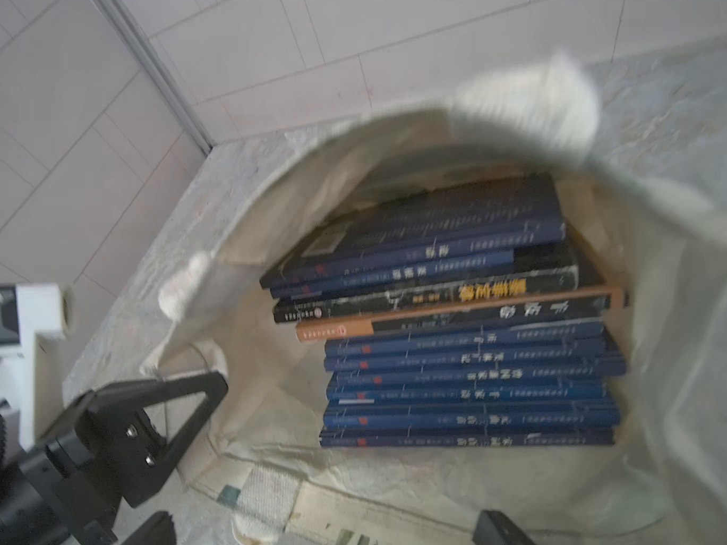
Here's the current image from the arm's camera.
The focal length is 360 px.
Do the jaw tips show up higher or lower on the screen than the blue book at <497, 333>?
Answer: lower
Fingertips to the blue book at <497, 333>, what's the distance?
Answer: 18.4 cm
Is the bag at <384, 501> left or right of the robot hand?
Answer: right
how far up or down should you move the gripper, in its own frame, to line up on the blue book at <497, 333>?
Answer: 2.6 cm down
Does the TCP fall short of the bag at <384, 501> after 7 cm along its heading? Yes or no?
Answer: yes
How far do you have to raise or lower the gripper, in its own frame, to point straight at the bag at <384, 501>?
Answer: 11.0 cm down
